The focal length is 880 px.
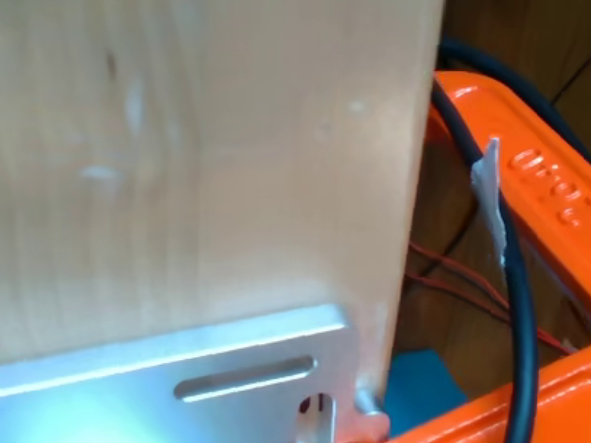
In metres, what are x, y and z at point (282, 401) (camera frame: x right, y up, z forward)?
(-0.003, -0.039, 0.189)

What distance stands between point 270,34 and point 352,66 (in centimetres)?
1.6

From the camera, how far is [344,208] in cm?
17.2

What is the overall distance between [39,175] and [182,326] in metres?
0.044

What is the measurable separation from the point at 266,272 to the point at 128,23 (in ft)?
0.186

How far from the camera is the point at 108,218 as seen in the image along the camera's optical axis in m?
0.156

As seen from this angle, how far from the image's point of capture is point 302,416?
19.3 cm

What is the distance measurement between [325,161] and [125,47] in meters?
0.043

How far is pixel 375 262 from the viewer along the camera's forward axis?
182 millimetres

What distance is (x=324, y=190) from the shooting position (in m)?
0.168

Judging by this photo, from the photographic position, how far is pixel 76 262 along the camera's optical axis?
0.520 ft

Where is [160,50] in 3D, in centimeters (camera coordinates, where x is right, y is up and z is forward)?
(-2.2, 2.7, 14.3)

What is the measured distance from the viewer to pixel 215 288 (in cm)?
17.2

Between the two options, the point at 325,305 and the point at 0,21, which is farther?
the point at 325,305

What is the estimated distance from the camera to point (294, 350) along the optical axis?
0.180 meters

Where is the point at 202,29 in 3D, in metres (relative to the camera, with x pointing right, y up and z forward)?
(-0.015, 0.031, 0.144)

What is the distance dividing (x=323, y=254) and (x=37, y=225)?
5.5 cm

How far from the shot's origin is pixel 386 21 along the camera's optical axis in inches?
6.03

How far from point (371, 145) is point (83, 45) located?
56 mm
